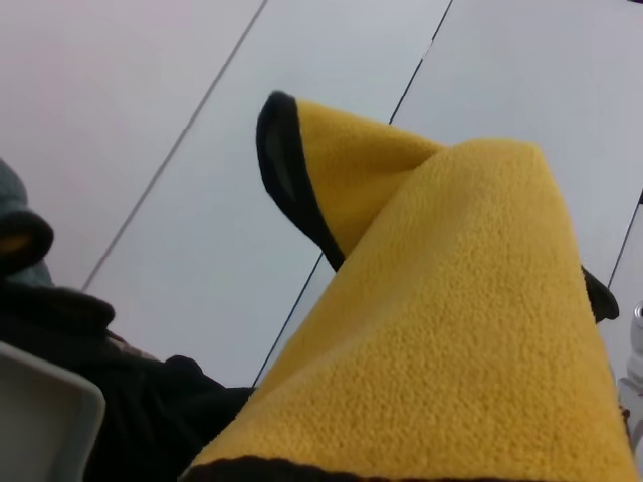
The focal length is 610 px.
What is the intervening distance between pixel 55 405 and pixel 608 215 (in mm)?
802

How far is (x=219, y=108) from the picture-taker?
0.59 meters

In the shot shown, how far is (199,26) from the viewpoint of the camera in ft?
1.73

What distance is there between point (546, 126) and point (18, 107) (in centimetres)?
72.8

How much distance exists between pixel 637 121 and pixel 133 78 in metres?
0.71

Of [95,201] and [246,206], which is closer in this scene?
[95,201]

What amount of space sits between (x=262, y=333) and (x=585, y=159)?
513 millimetres

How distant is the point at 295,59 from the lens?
66.9 cm

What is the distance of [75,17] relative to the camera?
0.42 metres

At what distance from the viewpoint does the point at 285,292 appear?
837 millimetres

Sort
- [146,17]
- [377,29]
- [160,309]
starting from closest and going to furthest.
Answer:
[146,17] → [160,309] → [377,29]

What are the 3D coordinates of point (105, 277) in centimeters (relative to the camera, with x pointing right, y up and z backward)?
(-18.2, -2.9, -53.6)

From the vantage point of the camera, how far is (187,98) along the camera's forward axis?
0.55 m

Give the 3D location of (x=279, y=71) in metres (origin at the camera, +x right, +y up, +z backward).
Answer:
(-0.037, 0.183, -0.652)

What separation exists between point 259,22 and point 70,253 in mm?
285

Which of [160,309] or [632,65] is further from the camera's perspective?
[632,65]

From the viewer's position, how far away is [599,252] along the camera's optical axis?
829 mm

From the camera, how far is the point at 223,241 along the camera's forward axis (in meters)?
0.67

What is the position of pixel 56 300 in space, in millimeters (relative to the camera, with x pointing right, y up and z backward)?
(-100, -22, -240)

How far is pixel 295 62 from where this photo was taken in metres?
0.67

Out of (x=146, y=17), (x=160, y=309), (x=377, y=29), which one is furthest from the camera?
(x=377, y=29)

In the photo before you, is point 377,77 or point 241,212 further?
point 377,77

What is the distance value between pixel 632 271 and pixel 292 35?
3.201 ft
